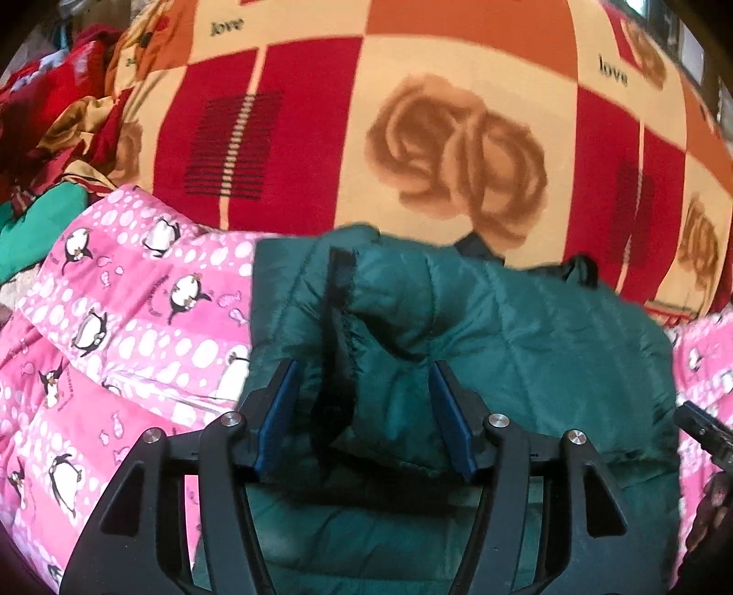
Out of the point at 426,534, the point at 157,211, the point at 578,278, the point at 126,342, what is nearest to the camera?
the point at 426,534

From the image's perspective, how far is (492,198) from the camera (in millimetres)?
261

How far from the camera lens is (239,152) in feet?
0.90

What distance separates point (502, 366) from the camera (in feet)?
0.46

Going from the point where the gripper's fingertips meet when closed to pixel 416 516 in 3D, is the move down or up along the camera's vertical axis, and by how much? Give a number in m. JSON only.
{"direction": "down", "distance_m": 0.077}

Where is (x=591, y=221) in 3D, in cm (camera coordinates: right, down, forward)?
(27.5, -9.5, 24.9)

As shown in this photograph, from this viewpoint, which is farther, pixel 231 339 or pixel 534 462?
pixel 231 339

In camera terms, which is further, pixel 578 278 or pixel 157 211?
pixel 157 211

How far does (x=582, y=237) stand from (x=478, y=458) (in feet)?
1.06

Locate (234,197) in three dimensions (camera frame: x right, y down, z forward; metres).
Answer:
(-0.149, -0.119, 0.289)

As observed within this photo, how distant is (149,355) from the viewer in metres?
0.17

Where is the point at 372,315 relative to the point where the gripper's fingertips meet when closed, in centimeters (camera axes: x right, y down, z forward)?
(0.5, -2.8, 0.6)

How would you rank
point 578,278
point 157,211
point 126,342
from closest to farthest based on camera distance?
point 126,342 → point 578,278 → point 157,211

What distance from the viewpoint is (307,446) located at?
0.383ft

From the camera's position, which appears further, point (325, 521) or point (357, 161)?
point (357, 161)

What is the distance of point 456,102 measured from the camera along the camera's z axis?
230 millimetres

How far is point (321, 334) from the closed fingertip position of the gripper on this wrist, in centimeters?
3.3

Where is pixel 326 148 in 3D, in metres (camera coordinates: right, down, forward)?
(-0.039, -0.161, 0.267)

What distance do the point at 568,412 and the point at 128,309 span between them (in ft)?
1.14

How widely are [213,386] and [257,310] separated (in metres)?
0.06

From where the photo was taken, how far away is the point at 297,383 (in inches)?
4.34

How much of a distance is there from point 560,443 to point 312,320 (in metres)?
0.13

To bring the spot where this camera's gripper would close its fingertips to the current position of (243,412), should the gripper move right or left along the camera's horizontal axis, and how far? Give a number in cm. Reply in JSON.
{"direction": "left", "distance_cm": 3.9}

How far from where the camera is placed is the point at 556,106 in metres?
0.21

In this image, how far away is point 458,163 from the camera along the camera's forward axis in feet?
0.83

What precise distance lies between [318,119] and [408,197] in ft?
0.43

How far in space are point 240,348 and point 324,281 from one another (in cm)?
8.1
